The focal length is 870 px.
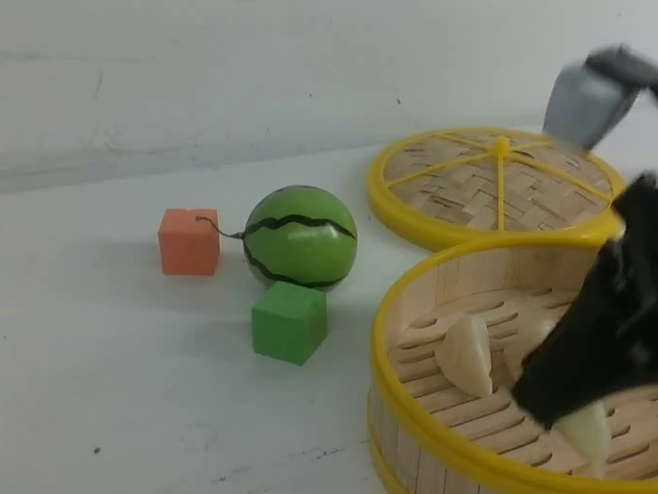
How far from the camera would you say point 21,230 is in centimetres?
66.4

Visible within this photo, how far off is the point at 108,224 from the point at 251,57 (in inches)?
7.05

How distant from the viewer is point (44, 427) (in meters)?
0.484

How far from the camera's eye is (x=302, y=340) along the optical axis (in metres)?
0.521

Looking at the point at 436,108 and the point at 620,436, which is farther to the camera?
the point at 436,108

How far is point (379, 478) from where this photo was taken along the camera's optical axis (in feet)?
1.473

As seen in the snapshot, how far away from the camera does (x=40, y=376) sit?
1.707 feet

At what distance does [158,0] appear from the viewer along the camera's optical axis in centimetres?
67.3

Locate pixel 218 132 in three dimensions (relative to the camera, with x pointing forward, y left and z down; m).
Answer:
(0.746, 0.093, -0.097)

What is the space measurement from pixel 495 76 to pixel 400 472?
484 mm

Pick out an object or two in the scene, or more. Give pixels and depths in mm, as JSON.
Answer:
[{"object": "woven lid", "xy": [496, 179], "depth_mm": 676}, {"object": "cream dumpling", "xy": [585, 432], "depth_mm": 412}, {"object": "toy watermelon", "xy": [300, 235], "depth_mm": 541}, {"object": "steamer", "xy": [511, 478], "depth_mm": 371}]

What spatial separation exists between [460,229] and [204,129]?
24.5 cm

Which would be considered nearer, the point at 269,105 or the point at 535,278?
the point at 535,278

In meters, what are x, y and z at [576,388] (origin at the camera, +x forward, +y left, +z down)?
(0.368, -0.107, 0.061)

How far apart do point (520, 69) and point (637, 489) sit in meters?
0.527

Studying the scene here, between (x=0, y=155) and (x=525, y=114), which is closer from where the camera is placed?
(x=0, y=155)

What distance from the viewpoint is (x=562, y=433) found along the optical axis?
0.423m

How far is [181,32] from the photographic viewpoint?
0.691 metres
